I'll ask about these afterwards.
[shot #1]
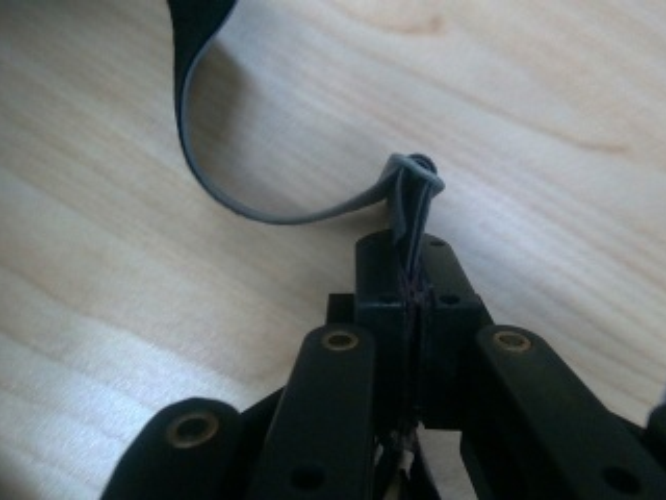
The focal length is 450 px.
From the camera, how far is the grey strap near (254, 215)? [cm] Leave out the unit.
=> 11.1
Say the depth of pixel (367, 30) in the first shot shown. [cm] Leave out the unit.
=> 12.3
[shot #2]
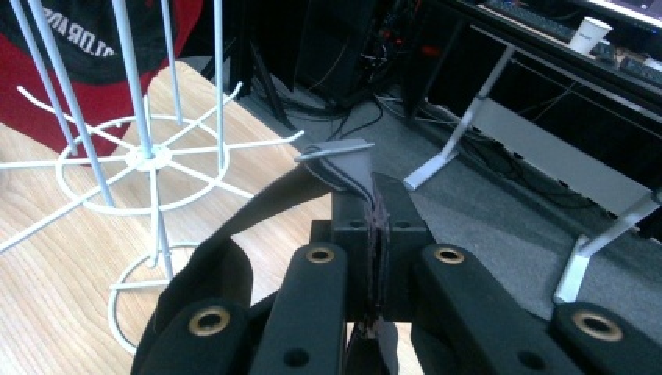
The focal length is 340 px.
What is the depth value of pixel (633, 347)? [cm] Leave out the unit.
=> 5.0
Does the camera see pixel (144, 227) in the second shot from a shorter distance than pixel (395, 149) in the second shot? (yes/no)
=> yes
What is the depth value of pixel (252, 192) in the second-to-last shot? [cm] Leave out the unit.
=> 11.5
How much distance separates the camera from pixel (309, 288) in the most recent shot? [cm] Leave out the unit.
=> 6.2
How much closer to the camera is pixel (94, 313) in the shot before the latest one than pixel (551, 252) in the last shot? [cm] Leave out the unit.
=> 137.6
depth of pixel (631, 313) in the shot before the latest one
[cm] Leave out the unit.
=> 12.4
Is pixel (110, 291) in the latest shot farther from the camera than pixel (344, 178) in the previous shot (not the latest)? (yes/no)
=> yes
